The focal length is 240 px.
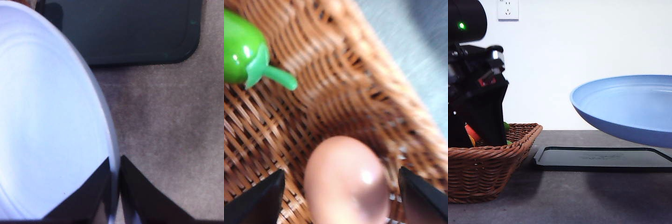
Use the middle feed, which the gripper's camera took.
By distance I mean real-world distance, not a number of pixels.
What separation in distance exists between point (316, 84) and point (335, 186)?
0.05m

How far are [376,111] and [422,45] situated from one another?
100 millimetres

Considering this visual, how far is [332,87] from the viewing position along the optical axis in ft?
0.41

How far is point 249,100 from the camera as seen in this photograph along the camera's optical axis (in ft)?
0.45

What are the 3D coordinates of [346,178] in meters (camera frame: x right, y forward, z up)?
(0.005, 0.115, -0.032)

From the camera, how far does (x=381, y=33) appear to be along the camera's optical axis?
7.00 inches

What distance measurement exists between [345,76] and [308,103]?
3.4cm

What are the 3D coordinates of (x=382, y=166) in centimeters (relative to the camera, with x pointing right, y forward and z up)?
(2.5, 12.9, -2.9)

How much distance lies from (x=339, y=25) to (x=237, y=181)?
0.10m

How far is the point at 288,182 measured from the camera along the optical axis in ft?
0.47

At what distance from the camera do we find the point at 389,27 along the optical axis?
7.09 inches

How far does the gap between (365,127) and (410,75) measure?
8.1cm

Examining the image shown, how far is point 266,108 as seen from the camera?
140 mm

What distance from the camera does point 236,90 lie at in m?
0.13

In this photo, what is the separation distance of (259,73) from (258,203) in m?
0.06

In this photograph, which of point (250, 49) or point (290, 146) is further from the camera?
point (290, 146)

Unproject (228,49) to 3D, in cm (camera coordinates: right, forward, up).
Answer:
(-4.4, 10.3, 2.6)

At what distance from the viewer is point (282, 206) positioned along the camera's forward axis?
5.55 inches

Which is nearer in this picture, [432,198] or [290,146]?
[432,198]

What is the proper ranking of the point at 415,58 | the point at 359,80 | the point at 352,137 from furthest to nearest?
1. the point at 415,58
2. the point at 352,137
3. the point at 359,80

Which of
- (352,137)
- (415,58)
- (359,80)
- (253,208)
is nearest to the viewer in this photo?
(253,208)

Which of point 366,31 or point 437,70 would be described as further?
point 437,70

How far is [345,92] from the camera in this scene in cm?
12.1
